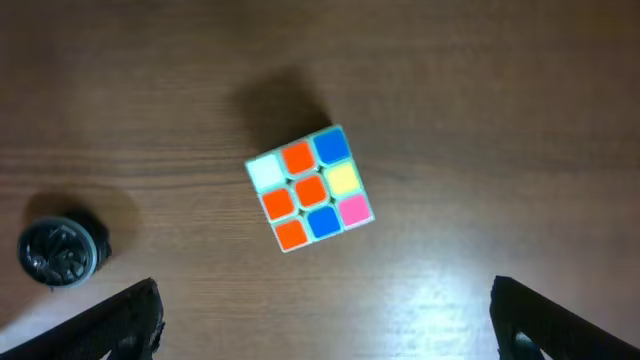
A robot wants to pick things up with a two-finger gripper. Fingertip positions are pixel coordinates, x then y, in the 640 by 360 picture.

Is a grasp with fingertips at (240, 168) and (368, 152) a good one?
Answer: Yes

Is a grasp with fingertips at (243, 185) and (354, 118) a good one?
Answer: Yes

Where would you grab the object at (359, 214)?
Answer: [[254, 203], [368, 159]]

